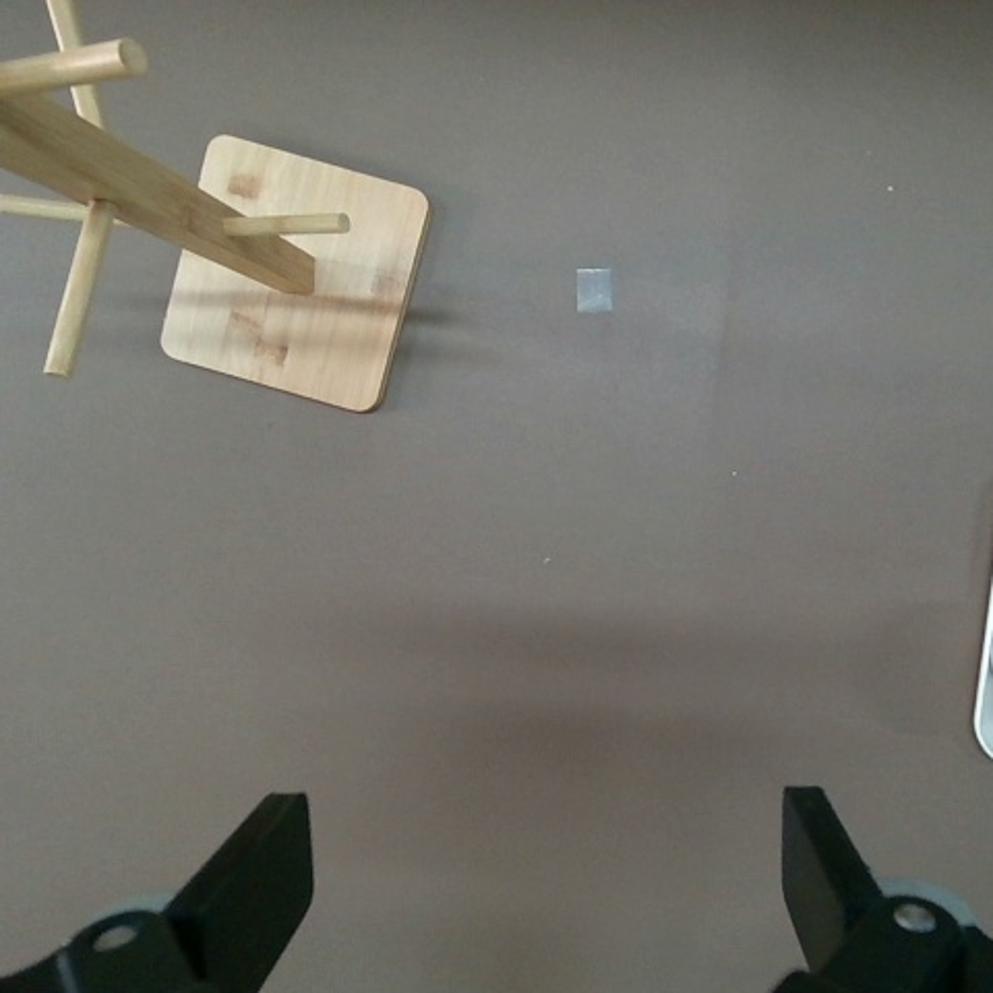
Could you estimate how far the wooden peg @ (69, 329) is from the fingertips of the gripper?
Answer: 301 millimetres
